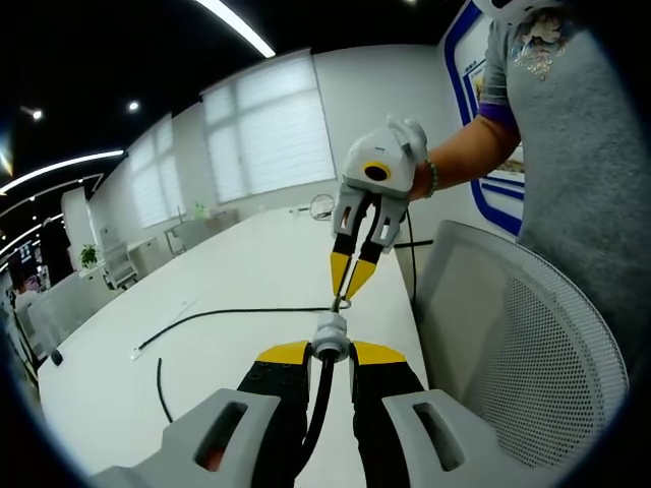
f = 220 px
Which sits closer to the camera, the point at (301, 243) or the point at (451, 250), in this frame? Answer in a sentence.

The point at (451, 250) sits closer.

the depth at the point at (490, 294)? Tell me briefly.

225 mm, roughly.

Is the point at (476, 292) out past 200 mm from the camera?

Yes

